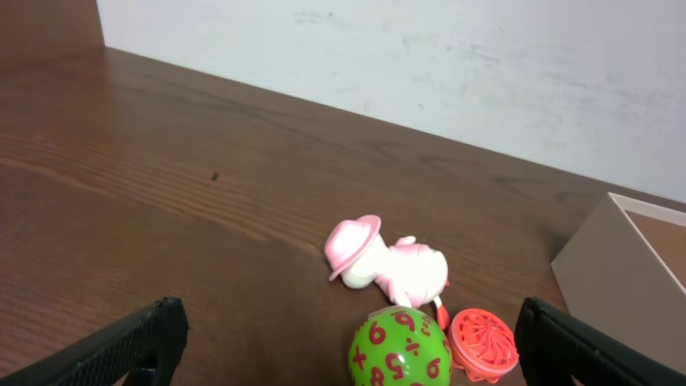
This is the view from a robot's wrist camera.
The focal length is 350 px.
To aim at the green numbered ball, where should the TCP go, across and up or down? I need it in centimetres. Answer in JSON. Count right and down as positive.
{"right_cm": 3.2, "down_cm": 9.8}
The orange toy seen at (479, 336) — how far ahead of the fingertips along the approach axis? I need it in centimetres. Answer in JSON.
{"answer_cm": 12.0}
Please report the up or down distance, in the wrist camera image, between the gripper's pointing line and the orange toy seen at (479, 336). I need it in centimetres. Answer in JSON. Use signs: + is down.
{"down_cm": 14.3}
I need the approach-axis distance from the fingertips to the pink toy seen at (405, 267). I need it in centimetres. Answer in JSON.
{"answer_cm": 16.0}
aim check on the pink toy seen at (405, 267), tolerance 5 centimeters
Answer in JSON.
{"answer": false}
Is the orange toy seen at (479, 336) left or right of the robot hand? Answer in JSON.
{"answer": "right"}
